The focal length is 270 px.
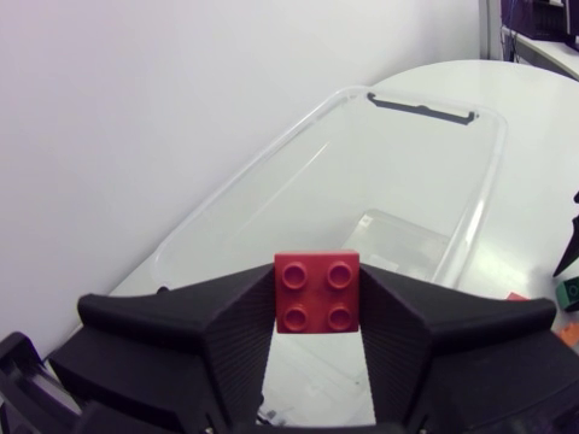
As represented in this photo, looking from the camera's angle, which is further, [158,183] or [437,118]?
[158,183]

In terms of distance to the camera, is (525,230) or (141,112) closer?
(525,230)

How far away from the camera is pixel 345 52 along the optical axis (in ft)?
1.804

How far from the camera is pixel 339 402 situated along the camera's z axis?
0.770 feet

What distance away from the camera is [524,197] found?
294 mm

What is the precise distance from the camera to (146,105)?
0.361 m

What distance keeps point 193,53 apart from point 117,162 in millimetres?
212

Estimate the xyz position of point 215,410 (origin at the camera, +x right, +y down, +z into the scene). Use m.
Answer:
(-0.017, 0.041, 0.046)

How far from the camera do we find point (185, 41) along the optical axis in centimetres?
34.4

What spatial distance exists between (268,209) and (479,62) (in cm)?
82.8

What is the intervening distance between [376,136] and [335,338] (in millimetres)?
237

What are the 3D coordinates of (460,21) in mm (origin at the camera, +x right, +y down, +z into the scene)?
(723, -846, 782)

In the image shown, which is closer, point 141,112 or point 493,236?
point 493,236

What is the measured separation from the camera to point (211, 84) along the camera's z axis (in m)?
0.414

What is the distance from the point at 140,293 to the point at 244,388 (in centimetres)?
45.0

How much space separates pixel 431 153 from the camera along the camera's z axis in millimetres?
268

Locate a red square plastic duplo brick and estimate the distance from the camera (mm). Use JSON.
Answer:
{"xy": [317, 293], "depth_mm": 96}

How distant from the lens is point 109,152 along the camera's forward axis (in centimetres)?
35.6
